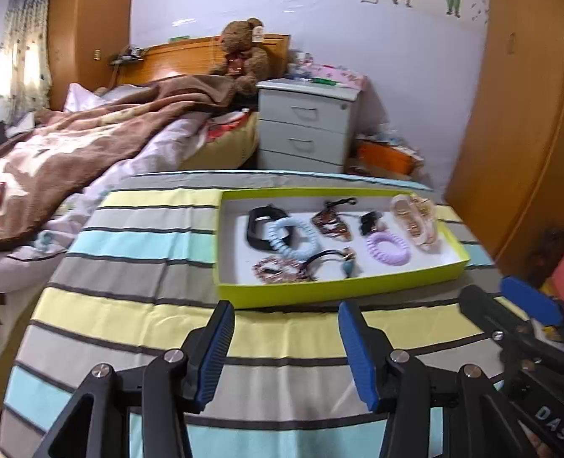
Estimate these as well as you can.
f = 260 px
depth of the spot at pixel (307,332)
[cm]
20.2 cm
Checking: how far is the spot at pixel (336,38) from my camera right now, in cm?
110.1 cm
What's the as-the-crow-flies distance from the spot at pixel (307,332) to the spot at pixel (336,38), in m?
1.460 m
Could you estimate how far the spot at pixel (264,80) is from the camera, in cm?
110.1 cm
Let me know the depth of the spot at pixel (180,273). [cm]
24.0 cm
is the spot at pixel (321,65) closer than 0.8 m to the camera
No
